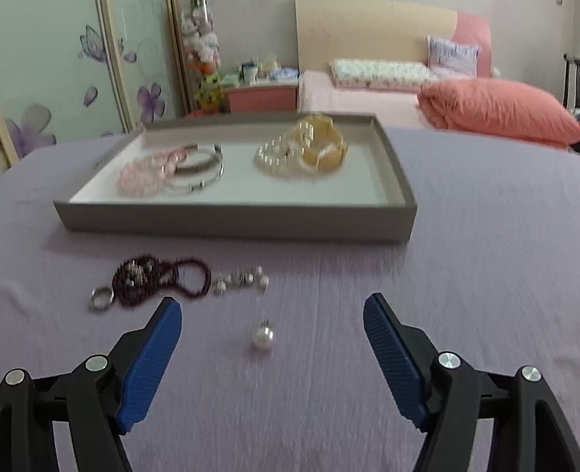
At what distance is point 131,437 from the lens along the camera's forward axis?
0.401 ft

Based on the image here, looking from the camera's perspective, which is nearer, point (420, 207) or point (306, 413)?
point (306, 413)

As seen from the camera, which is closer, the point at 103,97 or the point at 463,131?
the point at 463,131

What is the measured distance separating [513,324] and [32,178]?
625mm

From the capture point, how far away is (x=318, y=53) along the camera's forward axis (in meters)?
1.87

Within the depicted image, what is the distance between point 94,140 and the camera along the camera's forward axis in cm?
45.9

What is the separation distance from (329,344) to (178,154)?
28.5 cm

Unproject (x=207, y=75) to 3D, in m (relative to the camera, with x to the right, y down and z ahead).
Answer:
(-0.566, -1.112, 1.888)

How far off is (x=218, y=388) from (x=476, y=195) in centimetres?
29.2

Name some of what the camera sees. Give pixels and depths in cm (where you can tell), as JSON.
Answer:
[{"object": "lavender-covered bench", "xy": [499, 270], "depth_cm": 20.0}, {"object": "grey tray", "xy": [234, 220], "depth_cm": 22.3}, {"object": "dark red bead strand", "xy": [159, 278]}, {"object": "silver ring", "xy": [101, 298]}]

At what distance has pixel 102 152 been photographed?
0.41m

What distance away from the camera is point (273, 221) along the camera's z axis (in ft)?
0.72

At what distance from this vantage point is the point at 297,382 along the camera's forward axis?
0.15m

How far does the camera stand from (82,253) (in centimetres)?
23.2

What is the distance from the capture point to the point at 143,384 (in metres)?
0.07

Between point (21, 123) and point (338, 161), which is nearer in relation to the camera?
point (338, 161)

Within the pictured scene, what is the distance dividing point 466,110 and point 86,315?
1.22m

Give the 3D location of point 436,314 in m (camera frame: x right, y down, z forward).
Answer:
(0.094, 0.051, 0.179)
